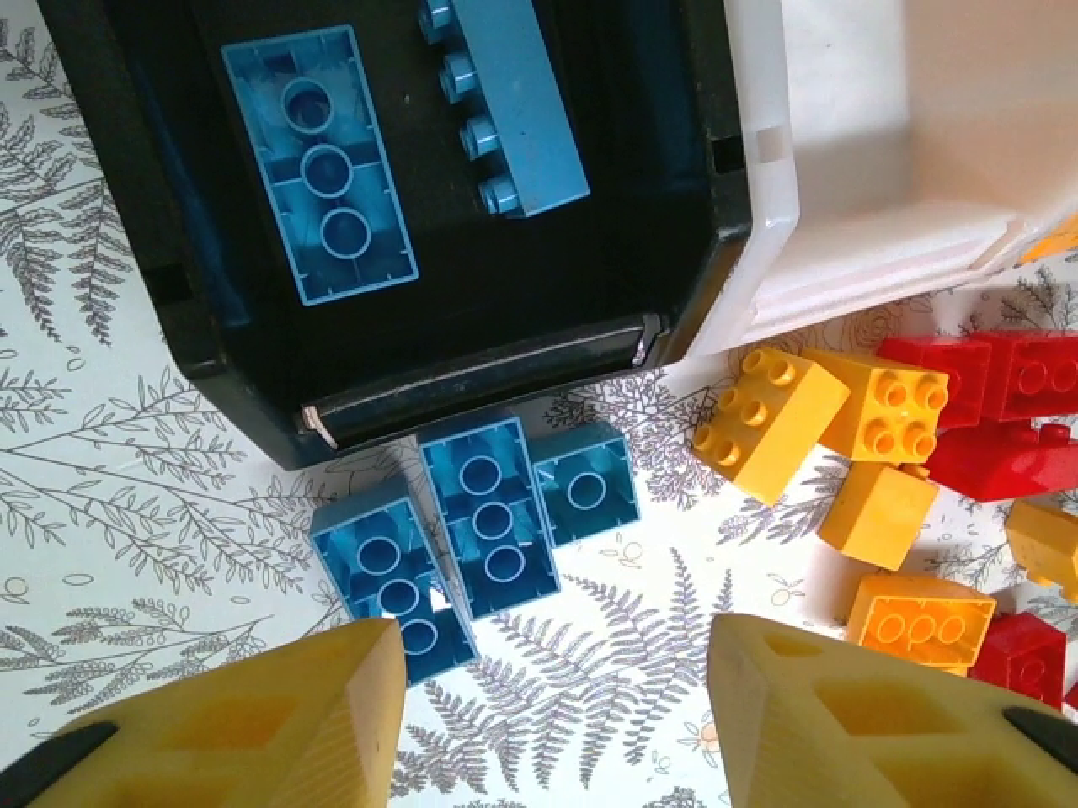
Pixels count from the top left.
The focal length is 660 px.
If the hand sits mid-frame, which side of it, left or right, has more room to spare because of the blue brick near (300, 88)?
right
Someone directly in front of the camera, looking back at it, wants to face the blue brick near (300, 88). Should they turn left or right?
right
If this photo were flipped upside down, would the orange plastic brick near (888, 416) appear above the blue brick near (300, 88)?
yes
